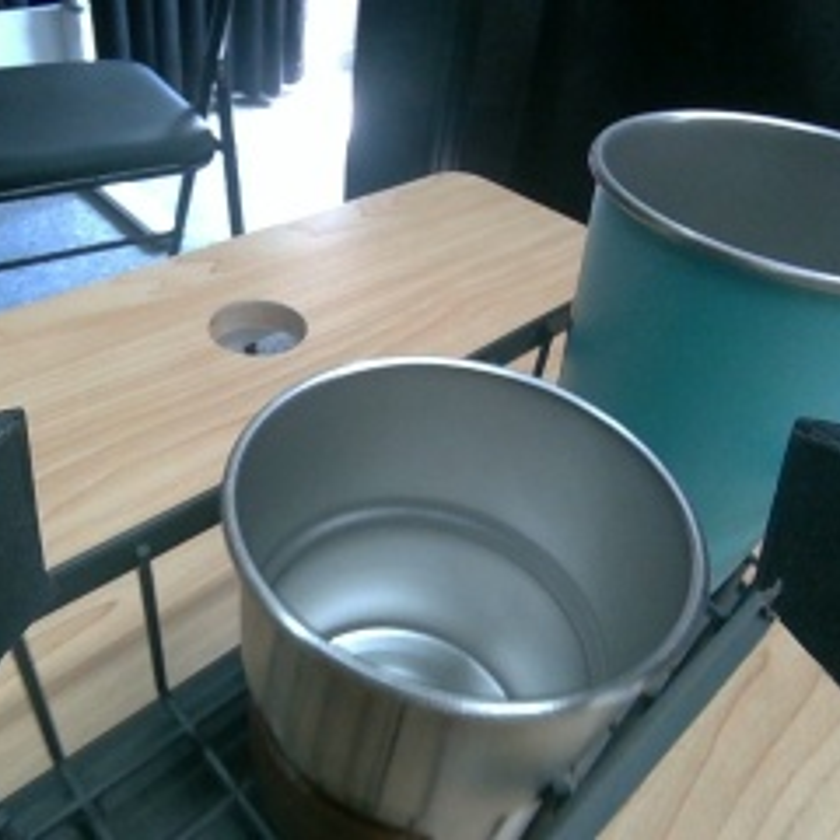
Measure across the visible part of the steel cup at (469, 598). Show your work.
Real span ≈ 6.9 cm
Edges: (243, 598), (705, 598)
Span in the image = 705 - 243 = 462 px
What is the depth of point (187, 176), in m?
1.284
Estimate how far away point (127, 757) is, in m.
0.178
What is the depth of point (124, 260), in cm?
156.3
